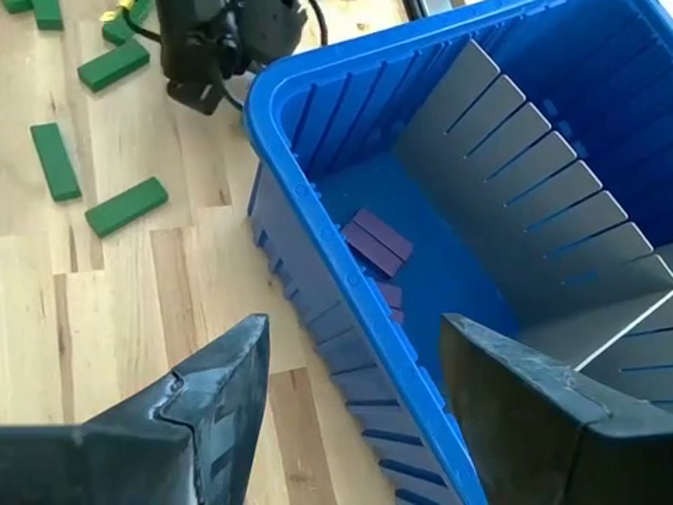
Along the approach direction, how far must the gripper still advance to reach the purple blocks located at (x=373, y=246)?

Around 15.0in forward.

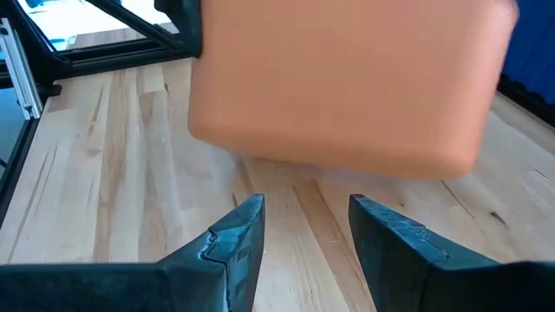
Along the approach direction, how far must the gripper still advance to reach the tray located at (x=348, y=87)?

Around 4.3in forward.

